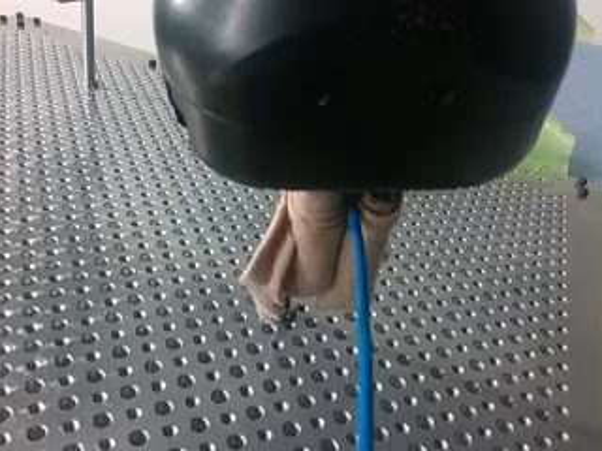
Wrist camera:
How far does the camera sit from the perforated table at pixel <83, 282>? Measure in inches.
Approx. 13.7 inches.

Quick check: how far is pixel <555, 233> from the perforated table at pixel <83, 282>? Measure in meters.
Approx. 0.395 meters.

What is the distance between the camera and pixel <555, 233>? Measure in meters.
Approx. 0.511 meters.

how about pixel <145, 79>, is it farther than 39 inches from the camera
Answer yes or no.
No.

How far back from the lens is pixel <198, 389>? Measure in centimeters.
Approx. 29.0 centimeters.

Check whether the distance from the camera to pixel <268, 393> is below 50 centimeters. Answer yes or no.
Yes.

